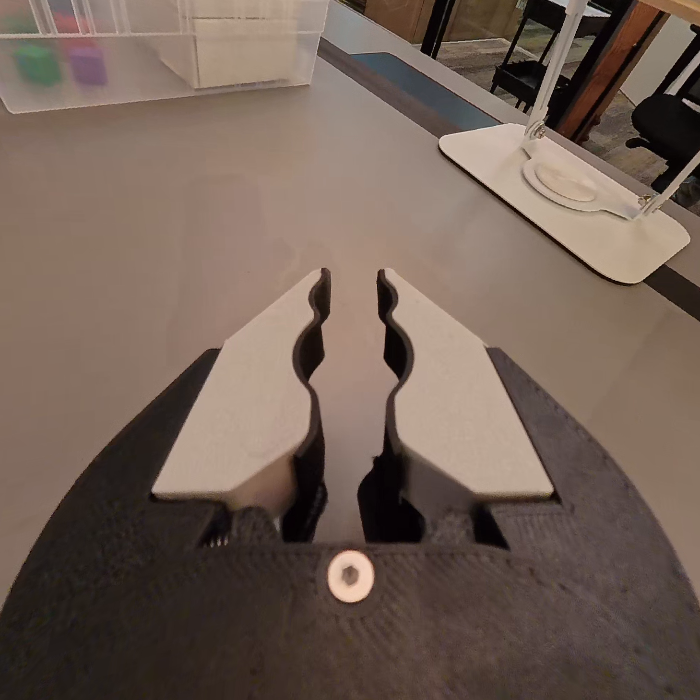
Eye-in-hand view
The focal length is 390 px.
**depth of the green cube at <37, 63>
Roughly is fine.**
25cm

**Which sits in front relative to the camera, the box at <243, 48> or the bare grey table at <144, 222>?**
The bare grey table

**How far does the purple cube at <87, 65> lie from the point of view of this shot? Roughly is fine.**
27cm

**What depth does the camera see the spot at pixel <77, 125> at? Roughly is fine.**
27cm

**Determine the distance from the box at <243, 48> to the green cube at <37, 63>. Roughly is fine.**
16cm

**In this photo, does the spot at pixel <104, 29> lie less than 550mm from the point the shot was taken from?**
Yes

